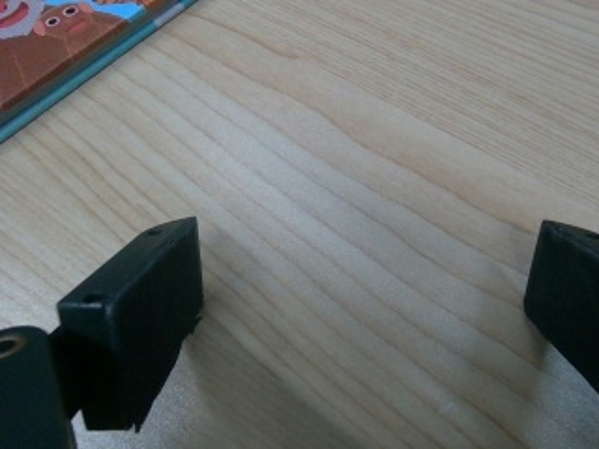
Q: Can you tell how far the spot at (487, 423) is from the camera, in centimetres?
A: 8.7 centimetres
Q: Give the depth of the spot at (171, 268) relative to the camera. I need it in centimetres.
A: 7.8 centimetres
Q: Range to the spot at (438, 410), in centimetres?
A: 8.9 centimetres
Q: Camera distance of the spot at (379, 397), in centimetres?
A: 9.1 centimetres
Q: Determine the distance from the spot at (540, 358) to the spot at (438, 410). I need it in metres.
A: 0.028 metres
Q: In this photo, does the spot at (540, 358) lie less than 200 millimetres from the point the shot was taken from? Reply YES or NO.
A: YES
